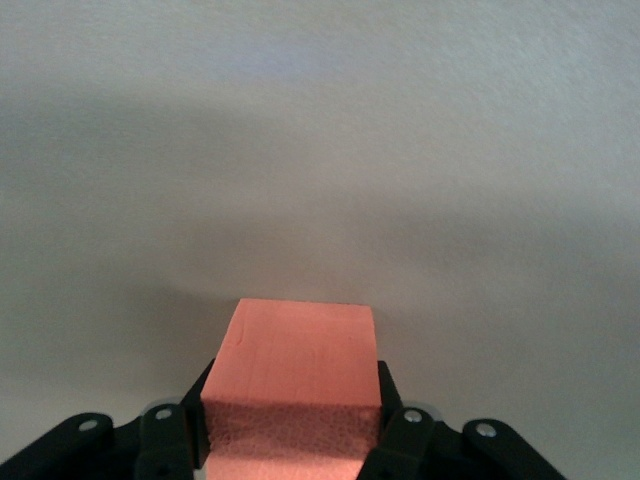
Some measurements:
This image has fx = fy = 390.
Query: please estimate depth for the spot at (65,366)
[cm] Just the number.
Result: 18.7
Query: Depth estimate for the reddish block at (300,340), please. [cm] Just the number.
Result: 14.2
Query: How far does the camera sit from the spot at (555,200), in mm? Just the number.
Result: 152
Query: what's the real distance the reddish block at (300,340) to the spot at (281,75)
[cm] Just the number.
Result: 9.6
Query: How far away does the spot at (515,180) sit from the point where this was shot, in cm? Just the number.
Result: 14.9
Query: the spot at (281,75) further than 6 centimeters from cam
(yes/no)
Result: Yes
